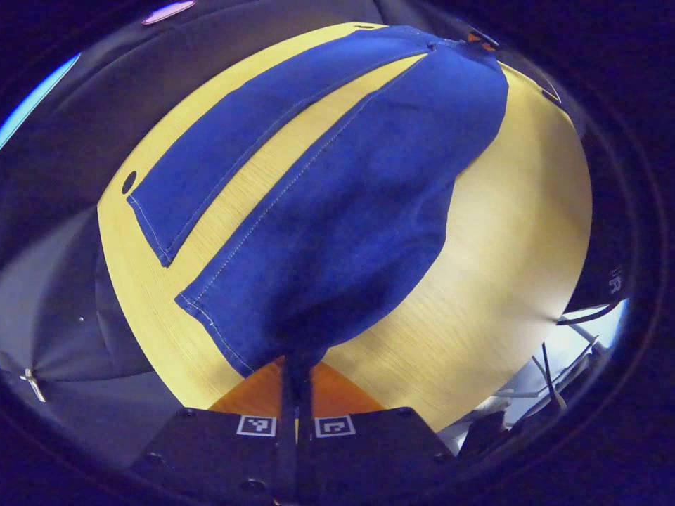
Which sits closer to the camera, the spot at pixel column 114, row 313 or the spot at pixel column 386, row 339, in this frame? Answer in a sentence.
Of the spot at pixel column 114, row 313 and the spot at pixel column 386, row 339, the one in front from the camera's view is the spot at pixel column 386, row 339.
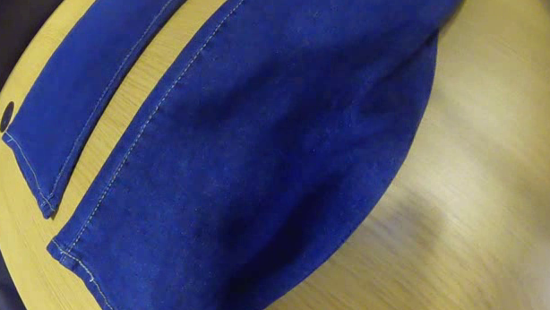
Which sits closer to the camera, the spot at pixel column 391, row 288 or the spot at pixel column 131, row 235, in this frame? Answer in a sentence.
Of the spot at pixel column 391, row 288 and the spot at pixel column 131, row 235, the one in front from the camera's view is the spot at pixel column 391, row 288.
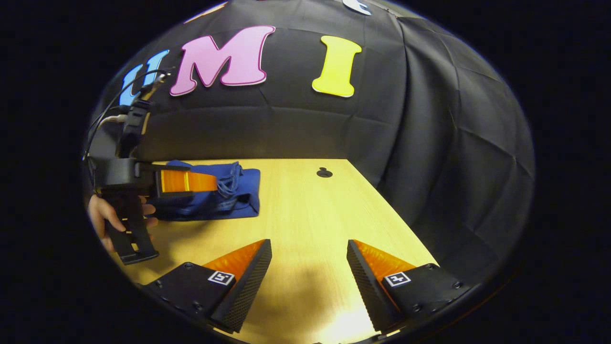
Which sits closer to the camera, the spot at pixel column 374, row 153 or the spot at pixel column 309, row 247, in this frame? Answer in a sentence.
Of the spot at pixel column 374, row 153 and the spot at pixel column 309, row 247, the one in front from the camera's view is the spot at pixel column 309, row 247.
